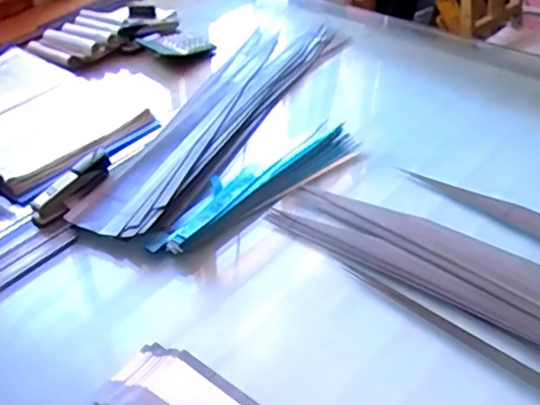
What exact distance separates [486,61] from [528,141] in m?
0.435

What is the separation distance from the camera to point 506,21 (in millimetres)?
2627

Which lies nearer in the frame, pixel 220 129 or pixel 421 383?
pixel 421 383

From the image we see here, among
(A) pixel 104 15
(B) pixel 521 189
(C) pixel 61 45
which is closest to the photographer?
(B) pixel 521 189

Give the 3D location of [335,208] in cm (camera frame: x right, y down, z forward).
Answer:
(9.8, 0.8, 94.5)

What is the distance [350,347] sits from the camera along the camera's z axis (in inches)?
30.05

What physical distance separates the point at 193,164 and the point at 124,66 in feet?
1.809

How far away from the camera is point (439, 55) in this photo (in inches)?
59.62

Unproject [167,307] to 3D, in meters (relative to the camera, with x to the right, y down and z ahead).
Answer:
(-0.141, 0.144, 0.852)

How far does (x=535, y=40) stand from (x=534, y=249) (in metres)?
1.930

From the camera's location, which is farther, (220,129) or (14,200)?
(220,129)

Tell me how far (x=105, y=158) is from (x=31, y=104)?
0.319 meters

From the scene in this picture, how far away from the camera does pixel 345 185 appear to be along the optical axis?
103.9 centimetres

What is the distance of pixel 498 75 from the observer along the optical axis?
1416mm

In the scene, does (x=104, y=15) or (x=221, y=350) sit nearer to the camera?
(x=221, y=350)

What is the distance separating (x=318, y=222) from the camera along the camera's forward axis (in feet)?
3.065

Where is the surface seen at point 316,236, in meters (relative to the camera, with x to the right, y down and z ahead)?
(0.068, 0.049, 0.907)

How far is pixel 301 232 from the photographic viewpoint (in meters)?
0.920

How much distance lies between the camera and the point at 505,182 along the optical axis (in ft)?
3.493

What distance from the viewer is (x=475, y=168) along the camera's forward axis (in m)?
1.091

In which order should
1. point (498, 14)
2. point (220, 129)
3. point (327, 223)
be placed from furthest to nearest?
point (498, 14) → point (220, 129) → point (327, 223)

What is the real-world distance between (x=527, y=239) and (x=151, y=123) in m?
0.692

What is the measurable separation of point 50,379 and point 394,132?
2.322 ft
